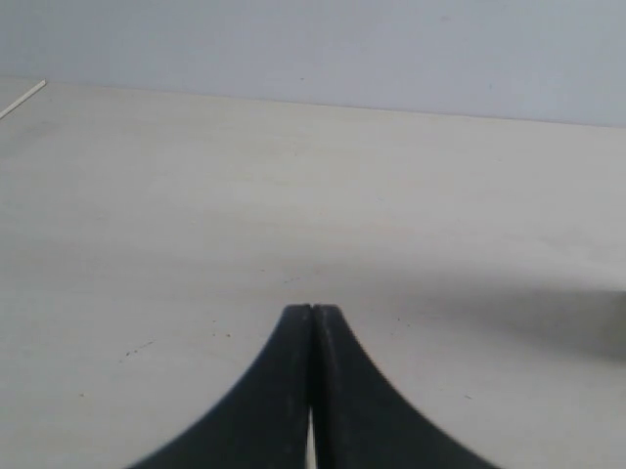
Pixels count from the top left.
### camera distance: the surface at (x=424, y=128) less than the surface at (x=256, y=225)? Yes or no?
No

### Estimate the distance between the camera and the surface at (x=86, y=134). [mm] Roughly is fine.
549mm or so.

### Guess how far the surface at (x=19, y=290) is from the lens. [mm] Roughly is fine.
It's 354mm away.

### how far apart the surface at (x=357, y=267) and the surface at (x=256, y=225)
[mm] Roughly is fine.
About 101mm apart.

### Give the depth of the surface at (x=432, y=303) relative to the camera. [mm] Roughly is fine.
It's roughly 370mm from the lens.

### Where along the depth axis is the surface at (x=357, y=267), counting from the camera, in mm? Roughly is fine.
Somewhere near 397mm.

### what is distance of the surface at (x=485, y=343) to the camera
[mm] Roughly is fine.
The surface at (x=485, y=343) sits about 341mm away.

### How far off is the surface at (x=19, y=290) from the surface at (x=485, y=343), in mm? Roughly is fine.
Close to 337mm.

